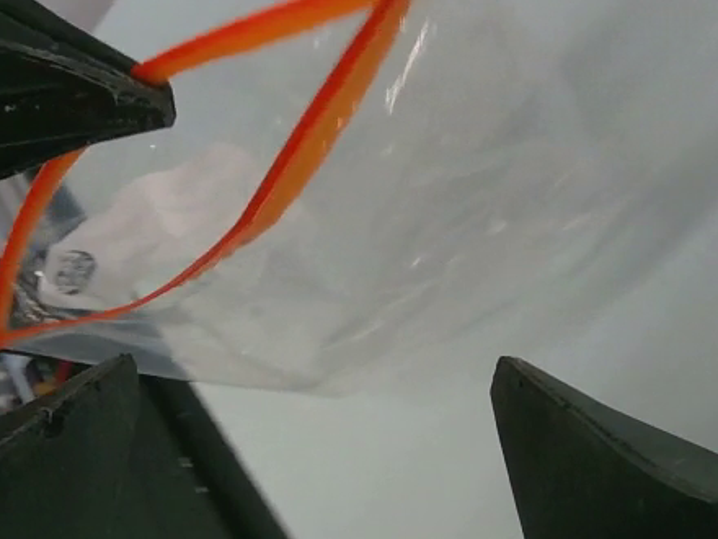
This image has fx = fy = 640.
- Figure out whether the spot at pixel <583, 182> or the spot at pixel <216, 7> is nearer the camera.
- The closer one is the spot at pixel <583, 182>.
- Is the spot at pixel <449, 477> more remote from the camera than the spot at pixel <38, 492>?
- Yes
- Depth to the spot at pixel <633, 0>, please.
- About 41.7 cm.
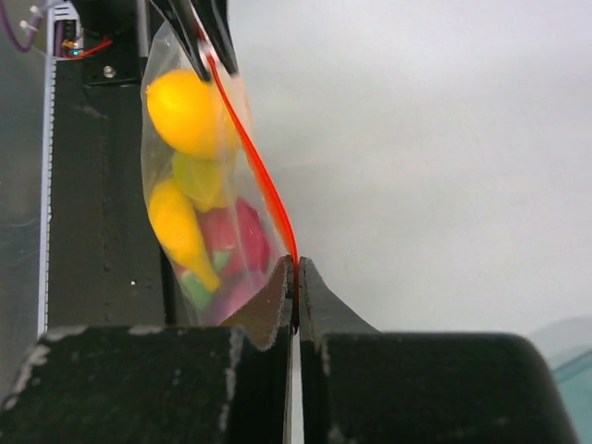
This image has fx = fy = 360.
- Figure out whether the spot at pixel <80, 260> or the spot at pixel <426, 119> is nearer the camera.
- The closer one is the spot at pixel <80, 260>.
- Depth to the spot at pixel <421, 236>, please.
- About 43.4 cm.
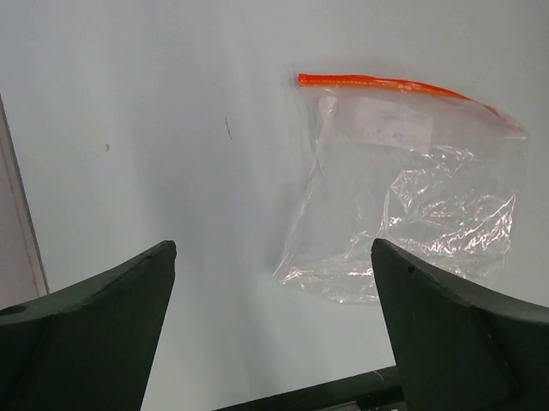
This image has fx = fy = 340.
- Figure out whether the spot at pixel <370, 133> or the spot at pixel <93, 316> is nearer the camera.
- The closer one is the spot at pixel <93, 316>.
- Depth to the spot at pixel <39, 238>, please.
- About 37.4 cm.
